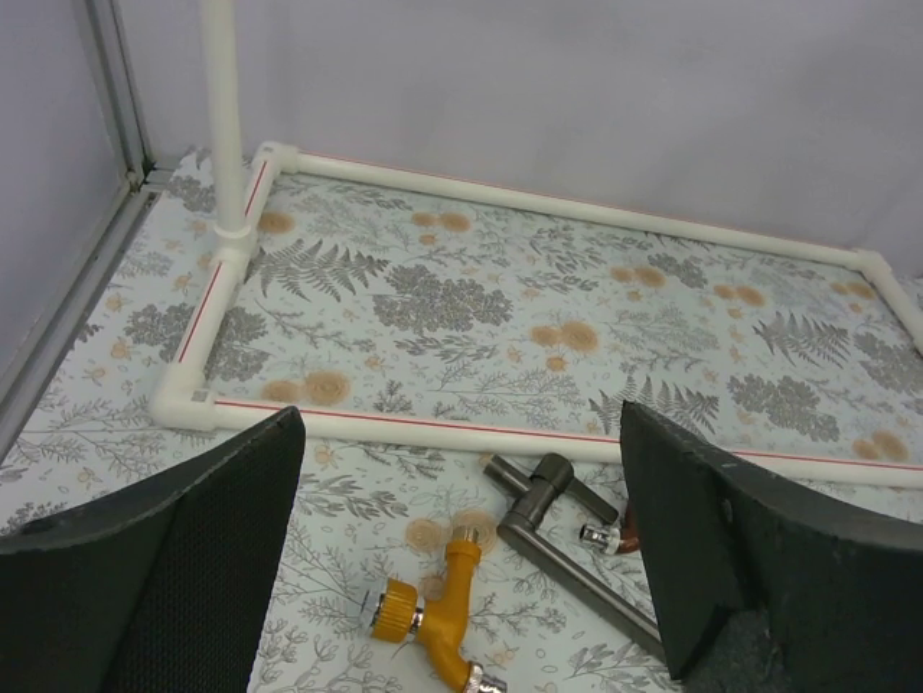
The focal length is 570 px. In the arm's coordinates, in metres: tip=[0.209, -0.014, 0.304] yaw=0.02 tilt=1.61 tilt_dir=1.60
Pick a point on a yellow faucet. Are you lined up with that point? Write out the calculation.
Yellow faucet: pixel (440, 608)
Spot straight below the gripper: (371, 685)
Error right in the picture ≈ 0.040 m
Error up in the picture ≈ 0.043 m
Picture right, in the arm's axes = (cos(yaw), sin(yaw)) = (cos(0.02), sin(0.02)) = (1.000, 0.020)
Picture up, in the arm's axes = (-sin(yaw), cos(yaw)) = (-0.020, 1.000)
Move = error right × picture right + error up × picture up = 0.040 × (1.000, 0.020) + 0.043 × (-0.020, 1.000) = (0.039, 0.044) m
New position = tip + move = (0.209, -0.014) + (0.039, 0.044) = (0.248, 0.030) m
Length of the move = √(0.039² + 0.044²) = 0.059 m
Lined up (within 0.02 m)? 0.059 ≥ 0.02, so no
